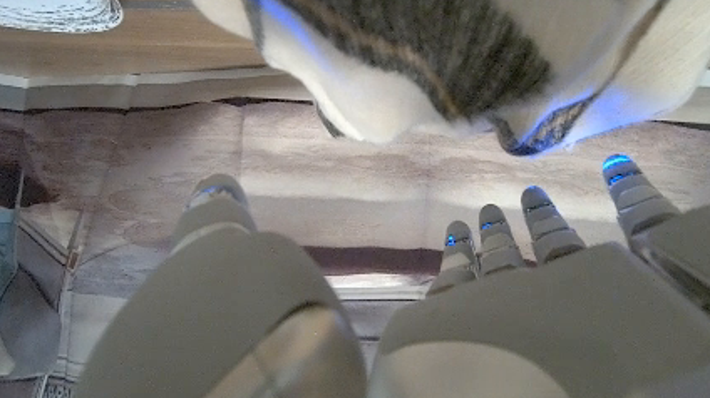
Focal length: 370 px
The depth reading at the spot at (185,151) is 20.2 inches.
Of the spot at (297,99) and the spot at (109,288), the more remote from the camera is the spot at (109,288).
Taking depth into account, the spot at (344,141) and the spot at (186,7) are 8.0 inches apart.
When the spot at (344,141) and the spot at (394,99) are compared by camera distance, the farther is the spot at (344,141).
